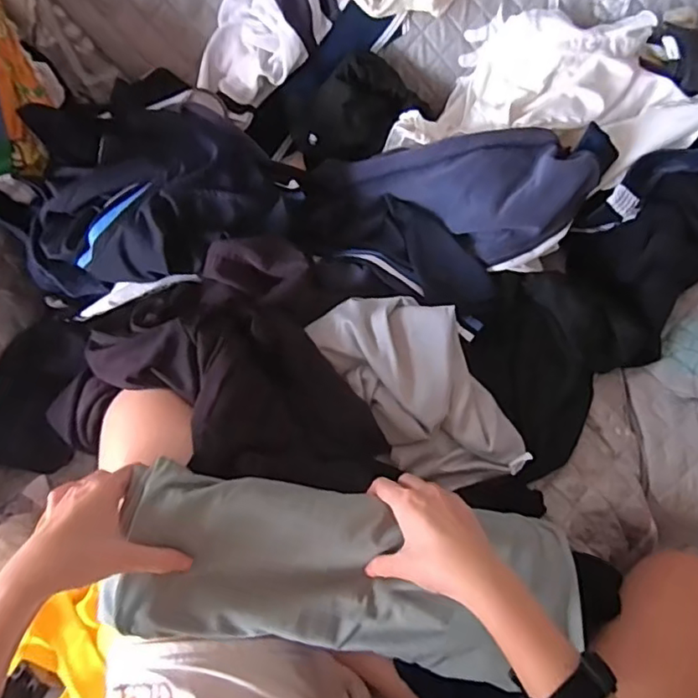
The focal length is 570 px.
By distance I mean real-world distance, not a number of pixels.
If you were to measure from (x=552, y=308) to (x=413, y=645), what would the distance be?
379 millimetres

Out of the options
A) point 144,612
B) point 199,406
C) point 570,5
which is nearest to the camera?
point 144,612

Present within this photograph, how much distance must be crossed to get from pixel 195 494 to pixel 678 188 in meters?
0.65

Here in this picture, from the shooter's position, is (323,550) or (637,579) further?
(637,579)

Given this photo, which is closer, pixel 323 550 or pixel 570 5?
pixel 323 550

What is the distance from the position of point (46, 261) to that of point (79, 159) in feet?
0.49

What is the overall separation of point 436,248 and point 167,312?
302 mm

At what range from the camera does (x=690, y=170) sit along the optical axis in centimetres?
67.8

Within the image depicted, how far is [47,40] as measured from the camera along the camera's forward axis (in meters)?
0.75

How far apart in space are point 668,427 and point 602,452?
9.1 centimetres

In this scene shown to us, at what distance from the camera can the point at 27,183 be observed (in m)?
0.66

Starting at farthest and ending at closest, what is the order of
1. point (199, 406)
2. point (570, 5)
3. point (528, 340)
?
1. point (570, 5)
2. point (528, 340)
3. point (199, 406)

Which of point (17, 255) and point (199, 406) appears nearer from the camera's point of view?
point (199, 406)

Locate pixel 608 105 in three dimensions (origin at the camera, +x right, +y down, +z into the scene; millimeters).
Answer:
(321, -301, 680)

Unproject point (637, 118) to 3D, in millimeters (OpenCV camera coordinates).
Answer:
(367, -293, 698)

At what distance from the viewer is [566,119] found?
0.67 metres

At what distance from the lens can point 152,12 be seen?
0.75 m

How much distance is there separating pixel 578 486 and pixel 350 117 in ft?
1.66

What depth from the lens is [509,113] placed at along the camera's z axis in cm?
67.2

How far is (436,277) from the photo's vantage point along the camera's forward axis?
0.64 meters

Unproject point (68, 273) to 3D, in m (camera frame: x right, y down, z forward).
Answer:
(-0.300, -0.082, 0.624)

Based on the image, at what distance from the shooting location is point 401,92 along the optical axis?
72.5 centimetres

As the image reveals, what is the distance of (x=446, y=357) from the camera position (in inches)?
23.33
